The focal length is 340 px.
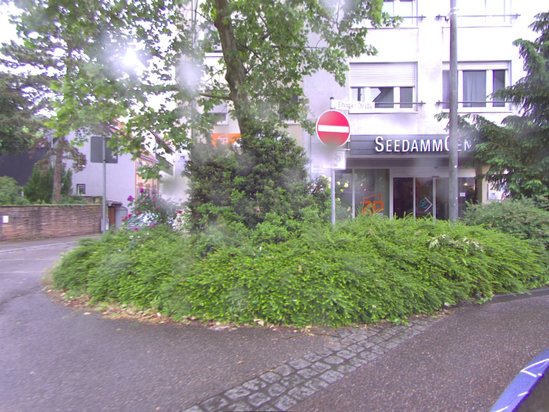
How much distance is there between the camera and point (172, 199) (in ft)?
26.1

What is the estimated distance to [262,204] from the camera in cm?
577

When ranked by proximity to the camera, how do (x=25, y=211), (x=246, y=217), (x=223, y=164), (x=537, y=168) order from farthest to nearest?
(x=25, y=211), (x=537, y=168), (x=223, y=164), (x=246, y=217)

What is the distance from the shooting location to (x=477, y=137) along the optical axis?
880 centimetres

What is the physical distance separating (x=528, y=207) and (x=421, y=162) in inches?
269

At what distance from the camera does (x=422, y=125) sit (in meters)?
11.1

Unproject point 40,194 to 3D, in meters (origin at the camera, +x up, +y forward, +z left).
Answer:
(0.87, 24.95, 17.69)

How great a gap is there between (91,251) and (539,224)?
8.38 metres

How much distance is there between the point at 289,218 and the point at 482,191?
37.9 feet

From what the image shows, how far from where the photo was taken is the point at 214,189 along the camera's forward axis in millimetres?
6194

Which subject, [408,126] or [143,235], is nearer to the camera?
[143,235]

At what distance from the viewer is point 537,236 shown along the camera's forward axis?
253 inches

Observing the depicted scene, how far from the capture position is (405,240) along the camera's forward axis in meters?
5.21

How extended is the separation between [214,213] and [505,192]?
6.32 metres

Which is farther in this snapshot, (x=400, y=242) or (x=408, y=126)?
(x=408, y=126)

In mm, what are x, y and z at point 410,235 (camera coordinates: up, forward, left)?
(-421, 5130, -2000)

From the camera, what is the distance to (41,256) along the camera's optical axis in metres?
11.7

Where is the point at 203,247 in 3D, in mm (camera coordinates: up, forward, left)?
(-623, 5248, 1109)

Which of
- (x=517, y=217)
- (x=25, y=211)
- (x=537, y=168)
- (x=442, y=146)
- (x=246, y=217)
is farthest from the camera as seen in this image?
(x=25, y=211)

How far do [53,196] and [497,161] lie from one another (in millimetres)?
25771

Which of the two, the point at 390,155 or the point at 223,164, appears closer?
the point at 223,164

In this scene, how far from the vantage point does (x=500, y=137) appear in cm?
860

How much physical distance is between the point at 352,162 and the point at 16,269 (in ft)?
37.0
